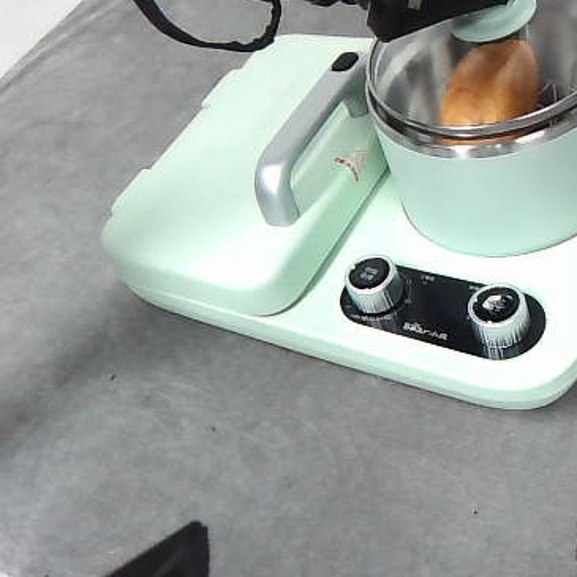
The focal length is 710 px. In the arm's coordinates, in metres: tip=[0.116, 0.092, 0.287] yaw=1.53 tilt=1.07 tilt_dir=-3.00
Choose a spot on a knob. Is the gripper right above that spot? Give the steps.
Knob: at (373, 283)
Going straight down, the gripper lands: below the picture
Offset right in the picture ≈ -0.071 m
Offset up in the picture ≈ 0.258 m
Picture right, in the arm's axes = (cos(yaw), sin(yaw)) = (cos(1.53), sin(1.53)) = (0.041, 0.999)
Picture up, in the arm's axes = (-sin(yaw), cos(yaw)) = (-0.999, 0.041)
Move = offset right × picture right + offset up × picture up = -0.071 × (0.041, 0.999) + 0.258 × (-0.999, 0.041) = (-0.261, -0.060) m
Target = tip + move = (0.116, 0.092) + (-0.261, -0.060) = (-0.145, 0.032) m
Length of the move = √((-0.261)² + (-0.060)²) = 0.268 m
Lined up (within 0.02 m)? 0.268 ≥ 0.02, so no
